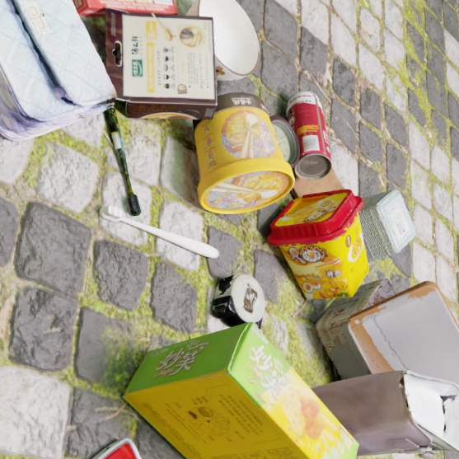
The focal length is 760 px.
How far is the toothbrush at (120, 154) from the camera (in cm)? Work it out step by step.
Edges: (108, 108), (136, 216)
Physical size across the view ~ 12.5 cm
Size in pixels = sqrt((136 - 108)**2 + (216 - 108)**2) = 112 px
Distance from the camera = focal length * physical size / size in pixels = 760 * 12.5 / 112 = 84.8 cm
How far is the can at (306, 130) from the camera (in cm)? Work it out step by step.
Edges: (302, 91), (314, 180)
Physical size across the view ~ 12.8 cm
Size in pixels = sqrt((314 - 302)**2 + (180 - 91)**2) = 90 px
Distance from the camera = focal length * physical size / size in pixels = 760 * 12.8 / 90 = 108.1 cm
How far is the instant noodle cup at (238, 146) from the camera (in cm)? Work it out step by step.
Edges: (244, 92), (244, 213)
Physical size across the view ~ 14.8 cm
Size in pixels = 213 - 92 = 121 px
Distance from the camera = focal length * physical size / size in pixels = 760 * 14.8 / 121 = 93.0 cm
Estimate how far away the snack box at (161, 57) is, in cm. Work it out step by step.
Edges: (105, 64), (214, 64)
Physical size across the view ~ 12.6 cm
Size in pixels = 214 - 105 = 109 px
Distance from the camera = focal length * physical size / size in pixels = 760 * 12.6 / 109 = 87.9 cm
